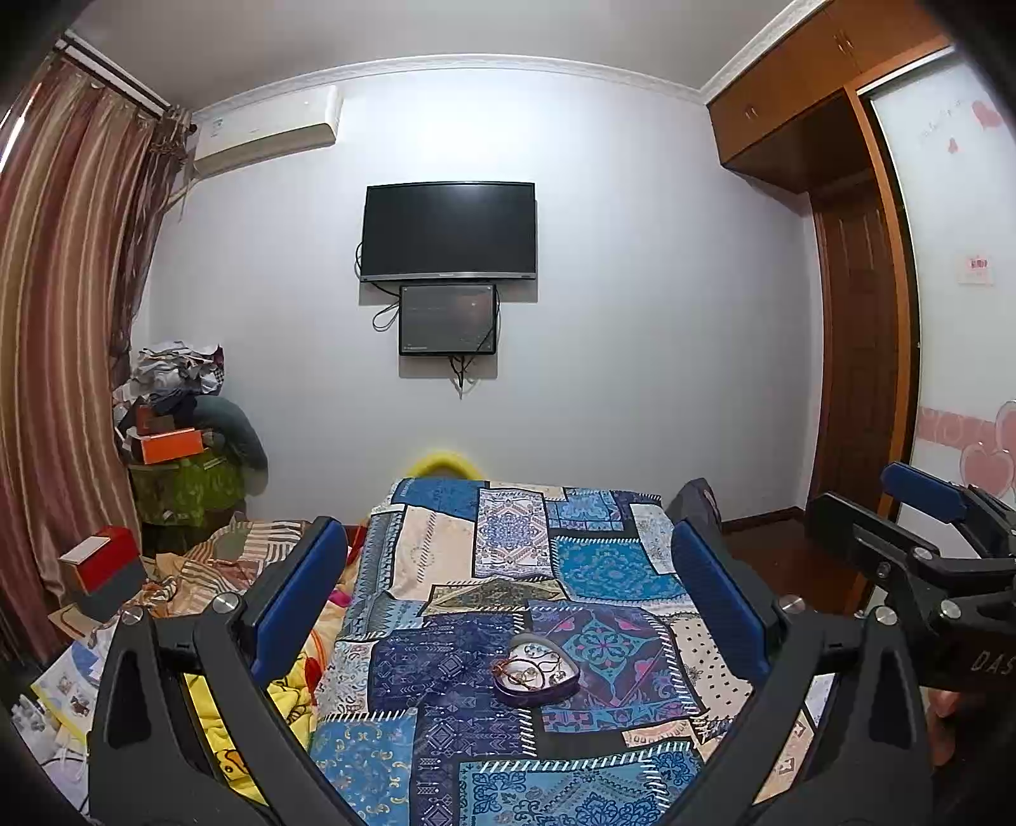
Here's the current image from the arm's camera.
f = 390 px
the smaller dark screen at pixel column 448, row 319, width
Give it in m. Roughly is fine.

Roughly 0.41 meters.

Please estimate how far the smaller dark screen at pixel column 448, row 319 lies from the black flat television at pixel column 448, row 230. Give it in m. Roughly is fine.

0.38 meters or so.

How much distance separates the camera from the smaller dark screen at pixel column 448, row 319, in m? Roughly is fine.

I'd estimate 1.52 meters.

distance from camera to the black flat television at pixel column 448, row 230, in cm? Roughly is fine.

Somewhere near 147 centimeters.

